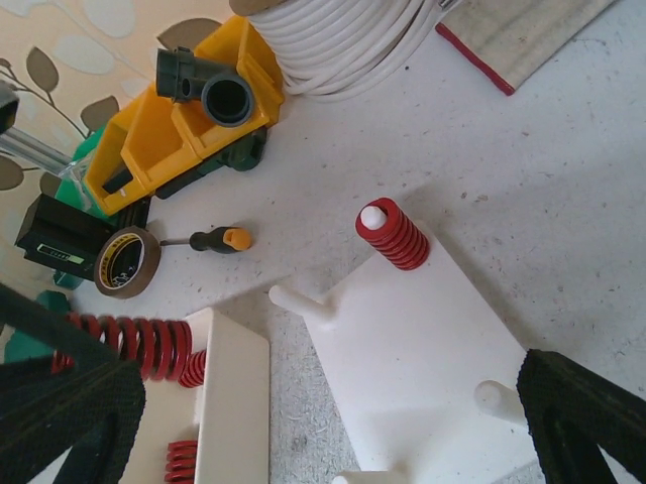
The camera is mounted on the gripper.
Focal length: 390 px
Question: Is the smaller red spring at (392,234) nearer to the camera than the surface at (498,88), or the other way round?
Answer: the smaller red spring at (392,234)

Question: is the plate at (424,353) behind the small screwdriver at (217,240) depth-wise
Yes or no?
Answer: no

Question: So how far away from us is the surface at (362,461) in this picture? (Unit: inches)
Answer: 9.4 in

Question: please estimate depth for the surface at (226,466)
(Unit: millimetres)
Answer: 254 mm

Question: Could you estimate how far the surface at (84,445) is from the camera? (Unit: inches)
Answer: 3.3 in

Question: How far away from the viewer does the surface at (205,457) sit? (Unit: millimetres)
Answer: 244 mm

